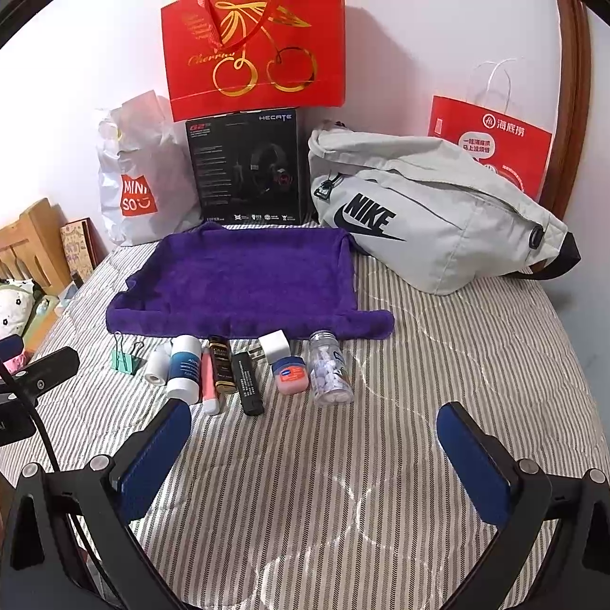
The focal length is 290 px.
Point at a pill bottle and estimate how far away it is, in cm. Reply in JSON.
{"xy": [330, 369], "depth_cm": 28.1}
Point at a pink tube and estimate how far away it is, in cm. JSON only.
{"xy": [209, 384], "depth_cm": 29.2}
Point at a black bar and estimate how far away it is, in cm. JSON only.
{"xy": [246, 383], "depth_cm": 29.4}
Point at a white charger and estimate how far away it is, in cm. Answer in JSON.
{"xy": [273, 345], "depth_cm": 31.3}
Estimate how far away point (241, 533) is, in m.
0.194
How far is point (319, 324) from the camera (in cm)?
32.3
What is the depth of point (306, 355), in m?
0.334
